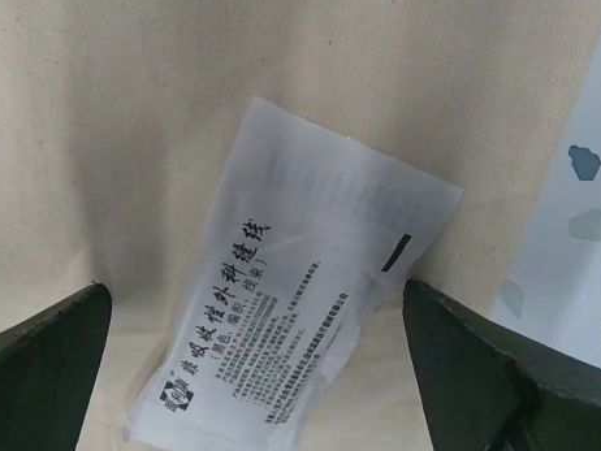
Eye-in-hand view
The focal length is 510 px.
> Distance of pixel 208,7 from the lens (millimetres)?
Somewhere near 111 millimetres.
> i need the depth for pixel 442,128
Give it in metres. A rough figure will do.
That's 0.12 metres.
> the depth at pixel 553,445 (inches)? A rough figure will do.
Estimated at 3 inches.
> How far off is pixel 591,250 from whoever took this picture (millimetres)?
145 millimetres or so.
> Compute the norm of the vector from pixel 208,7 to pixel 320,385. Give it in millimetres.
Straight line: 120 millimetres.
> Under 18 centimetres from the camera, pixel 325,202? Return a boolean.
true
